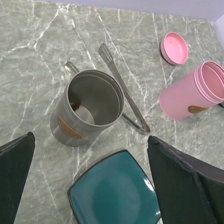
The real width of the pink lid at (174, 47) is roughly 11.3 centimetres.
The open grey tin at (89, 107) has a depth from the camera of 45.9 centimetres.
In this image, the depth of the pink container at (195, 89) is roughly 47.4 centimetres.
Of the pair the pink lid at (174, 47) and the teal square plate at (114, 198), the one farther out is the pink lid.
